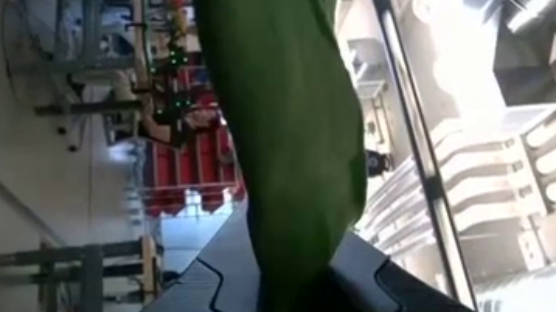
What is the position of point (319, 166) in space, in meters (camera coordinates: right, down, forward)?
(0.006, 0.002, 0.078)

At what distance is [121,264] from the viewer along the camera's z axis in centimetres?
293.6

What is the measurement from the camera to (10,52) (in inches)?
114.87

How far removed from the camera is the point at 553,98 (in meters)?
2.550

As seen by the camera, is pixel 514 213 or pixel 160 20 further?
pixel 160 20

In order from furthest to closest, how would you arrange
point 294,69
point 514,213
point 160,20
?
point 160,20, point 514,213, point 294,69

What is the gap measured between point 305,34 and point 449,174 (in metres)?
3.231

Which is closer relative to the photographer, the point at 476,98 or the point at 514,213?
the point at 476,98

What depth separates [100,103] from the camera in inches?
134.66

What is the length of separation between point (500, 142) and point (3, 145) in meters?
2.909

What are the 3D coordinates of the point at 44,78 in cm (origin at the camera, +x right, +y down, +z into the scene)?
(-162.9, -54.0, 336.8)

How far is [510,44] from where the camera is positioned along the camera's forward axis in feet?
8.366

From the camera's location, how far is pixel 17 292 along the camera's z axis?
2.797 m

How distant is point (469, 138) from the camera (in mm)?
3047

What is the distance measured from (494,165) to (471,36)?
33.25 inches

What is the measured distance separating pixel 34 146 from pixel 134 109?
0.710 metres

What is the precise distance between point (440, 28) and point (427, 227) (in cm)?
136.2

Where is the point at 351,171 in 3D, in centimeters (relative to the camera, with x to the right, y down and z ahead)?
(1.1, 0.2, 8.0)

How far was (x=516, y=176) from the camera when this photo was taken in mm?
3025

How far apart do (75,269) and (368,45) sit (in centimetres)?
348.3

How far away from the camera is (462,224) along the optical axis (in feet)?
10.147

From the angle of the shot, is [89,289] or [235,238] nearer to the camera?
[235,238]

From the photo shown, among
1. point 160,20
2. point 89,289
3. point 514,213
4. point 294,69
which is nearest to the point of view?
point 294,69
